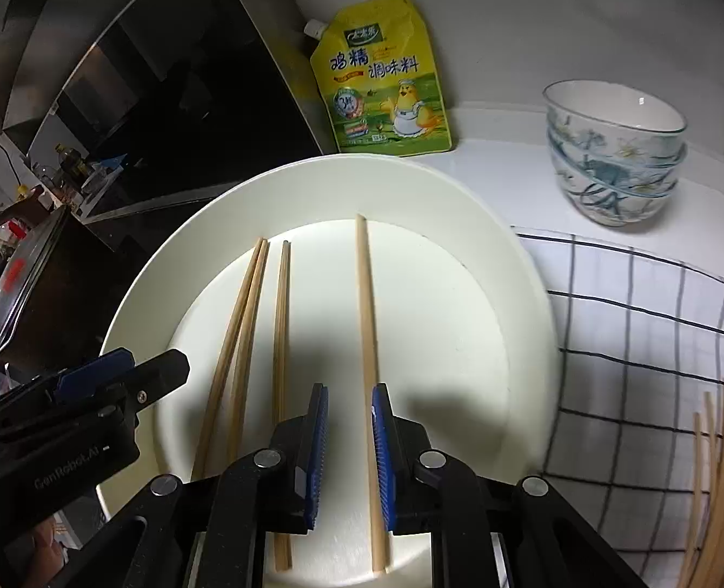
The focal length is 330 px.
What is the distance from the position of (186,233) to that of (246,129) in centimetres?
15.4

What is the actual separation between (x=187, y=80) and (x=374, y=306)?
1.046 feet

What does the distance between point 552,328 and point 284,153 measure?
326mm

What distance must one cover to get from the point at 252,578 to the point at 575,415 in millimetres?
193

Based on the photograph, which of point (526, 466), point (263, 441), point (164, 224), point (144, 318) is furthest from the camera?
point (164, 224)

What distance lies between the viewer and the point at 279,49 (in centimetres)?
24.3

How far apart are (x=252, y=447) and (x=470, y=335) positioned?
150mm

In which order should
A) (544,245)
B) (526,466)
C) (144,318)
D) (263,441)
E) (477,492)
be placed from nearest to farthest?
(477,492) → (526,466) → (263,441) → (544,245) → (144,318)

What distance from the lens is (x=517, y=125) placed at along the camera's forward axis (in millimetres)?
291

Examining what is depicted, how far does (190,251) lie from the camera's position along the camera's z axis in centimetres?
25.6

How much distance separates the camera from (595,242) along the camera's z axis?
19.4 centimetres

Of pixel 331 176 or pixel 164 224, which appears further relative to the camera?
pixel 164 224

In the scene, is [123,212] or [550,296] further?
[123,212]

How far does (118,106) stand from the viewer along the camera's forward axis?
12.57 inches

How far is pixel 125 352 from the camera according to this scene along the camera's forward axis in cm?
16.6

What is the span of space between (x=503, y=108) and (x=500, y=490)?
34.6 centimetres

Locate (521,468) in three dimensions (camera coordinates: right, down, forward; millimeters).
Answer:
(60, 63, 101)

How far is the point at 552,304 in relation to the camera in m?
0.199

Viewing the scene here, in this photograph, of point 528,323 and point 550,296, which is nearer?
point 528,323

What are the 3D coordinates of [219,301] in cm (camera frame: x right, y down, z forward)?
(-12.0, 0.5, 26.3)

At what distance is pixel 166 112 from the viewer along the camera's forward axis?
320 millimetres

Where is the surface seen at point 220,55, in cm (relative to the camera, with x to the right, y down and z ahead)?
(-13.3, -23.6, 24.0)

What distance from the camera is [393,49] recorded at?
261 mm
